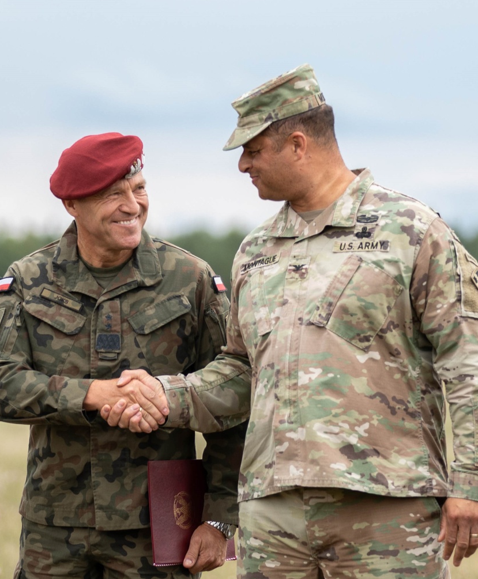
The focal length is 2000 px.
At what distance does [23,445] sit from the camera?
3108 cm

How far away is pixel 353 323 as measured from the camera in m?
7.78

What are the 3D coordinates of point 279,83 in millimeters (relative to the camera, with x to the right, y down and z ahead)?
(167, -843, 8182)

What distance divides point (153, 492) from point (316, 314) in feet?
4.93

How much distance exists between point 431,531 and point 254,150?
1.75m

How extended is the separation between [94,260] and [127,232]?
1.16 feet

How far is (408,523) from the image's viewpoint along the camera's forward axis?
7.64 meters

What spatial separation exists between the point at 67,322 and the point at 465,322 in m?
2.38

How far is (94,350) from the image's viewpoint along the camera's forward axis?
362 inches

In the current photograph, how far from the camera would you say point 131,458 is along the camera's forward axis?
9178 millimetres

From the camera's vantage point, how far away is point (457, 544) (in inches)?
293

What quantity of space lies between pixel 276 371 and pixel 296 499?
0.52 m

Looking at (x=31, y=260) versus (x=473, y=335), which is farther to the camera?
(x=31, y=260)

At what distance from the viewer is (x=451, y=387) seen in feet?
24.8

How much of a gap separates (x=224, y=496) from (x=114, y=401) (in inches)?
32.2

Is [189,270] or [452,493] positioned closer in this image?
[452,493]

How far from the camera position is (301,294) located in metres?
8.03

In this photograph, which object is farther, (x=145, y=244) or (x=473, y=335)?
(x=145, y=244)

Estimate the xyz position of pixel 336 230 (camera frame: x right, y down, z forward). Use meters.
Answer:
(0.40, -0.24, 8.12)

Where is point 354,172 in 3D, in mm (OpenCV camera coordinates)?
(499, -505, 8621)

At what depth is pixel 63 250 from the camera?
31.0 feet
